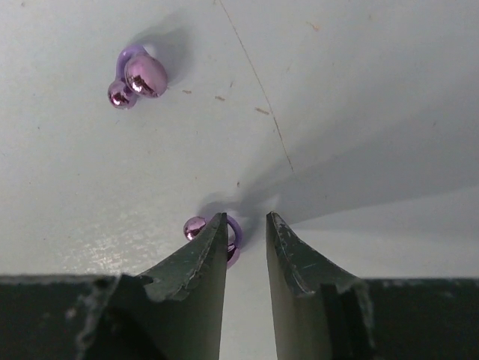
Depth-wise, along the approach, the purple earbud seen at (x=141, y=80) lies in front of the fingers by 3.2 cm.
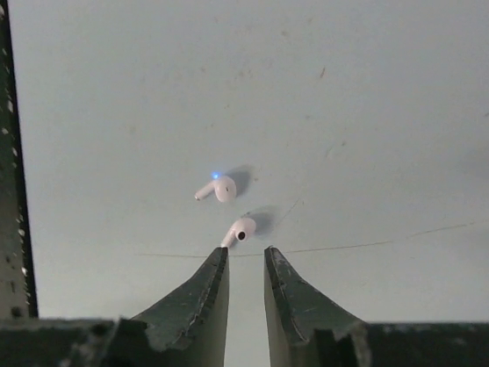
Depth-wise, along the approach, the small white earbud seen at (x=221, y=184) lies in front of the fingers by 10.4 cm.
